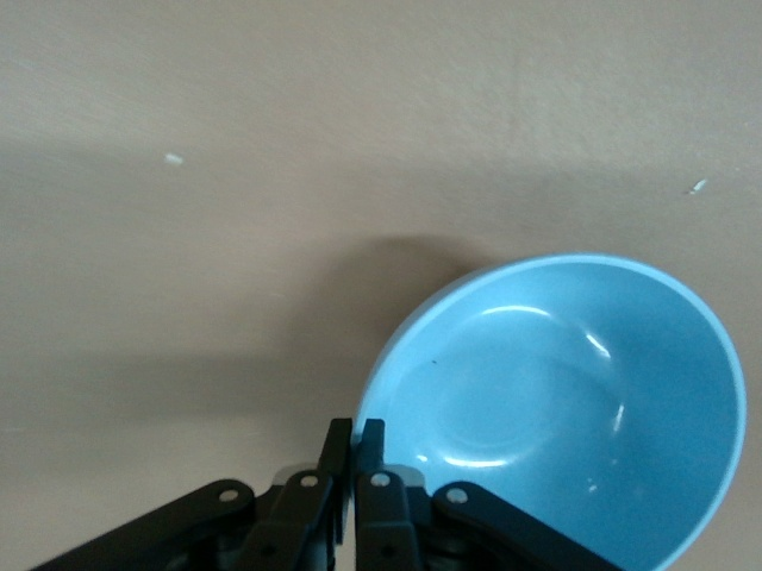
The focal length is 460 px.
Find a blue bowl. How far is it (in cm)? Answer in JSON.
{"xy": [569, 383], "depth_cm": 19.2}
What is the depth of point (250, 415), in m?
0.209
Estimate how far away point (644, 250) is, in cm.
21.3
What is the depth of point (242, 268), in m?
0.190
